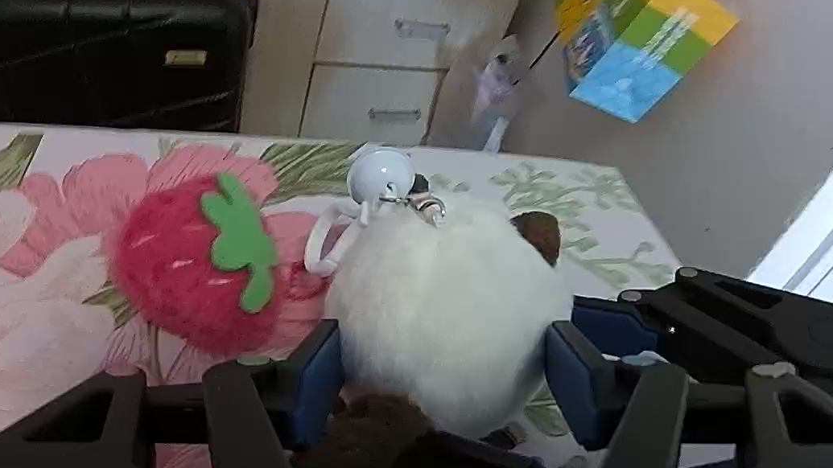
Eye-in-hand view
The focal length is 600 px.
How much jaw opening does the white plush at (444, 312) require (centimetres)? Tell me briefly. About 5.4 centimeters, judging by the image.
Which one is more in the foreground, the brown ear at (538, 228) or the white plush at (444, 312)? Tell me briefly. the white plush
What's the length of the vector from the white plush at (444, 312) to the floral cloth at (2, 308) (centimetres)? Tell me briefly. About 15.3 centimeters.
